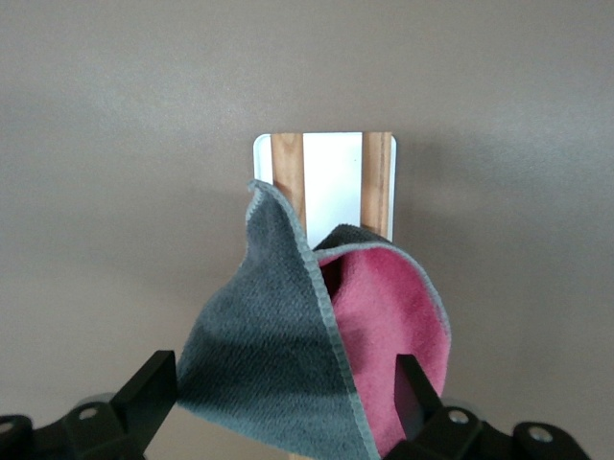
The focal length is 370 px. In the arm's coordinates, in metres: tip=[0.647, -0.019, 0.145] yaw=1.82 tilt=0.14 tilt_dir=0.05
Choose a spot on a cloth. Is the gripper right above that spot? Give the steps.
Cloth: at (317, 336)
Going straight down, the gripper lands at: (286, 374)
Gap right in the picture ≈ 0.013 m
Gap up in the picture ≈ 0.029 m
Picture right, in the arm's axes = (cos(yaw), sin(yaw)) = (cos(1.82), sin(1.82)) = (-0.247, 0.969)
Picture up, in the arm's axes = (-sin(yaw), cos(yaw)) = (-0.969, -0.247)
Move = gap right × picture right + gap up × picture up = 0.013 × (-0.247, 0.969) + 0.029 × (-0.969, -0.247) = (-0.031, 0.005) m
Target = tip + move = (0.647, -0.019) + (-0.031, 0.005) = (0.616, -0.014) m
Length of the move = √((-0.031)² + 0.005²) = 0.031 m
Lined up (within 0.02 m)? 0.031 ≥ 0.02, so no
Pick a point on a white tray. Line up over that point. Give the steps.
White tray: at (333, 173)
Going straight down, the gripper lands at: (286, 374)
Gap right in the picture ≈ 0.026 m
Gap up in the picture ≈ 0.078 m
Picture right, in the arm's axes = (cos(yaw), sin(yaw)) = (cos(1.82), sin(1.82)) = (-0.247, 0.969)
Picture up, in the arm's axes = (-sin(yaw), cos(yaw)) = (-0.969, -0.247)
Move = gap right × picture right + gap up × picture up = 0.026 × (-0.247, 0.969) + 0.078 × (-0.969, -0.247) = (-0.082, 0.006) m
Target = tip + move = (0.647, -0.019) + (-0.082, 0.006) = (0.565, -0.013) m
Length of the move = √((-0.082)² + 0.006²) = 0.082 m
Lined up to begin with (within 0.02 m)? 0.082 ≥ 0.02, so no
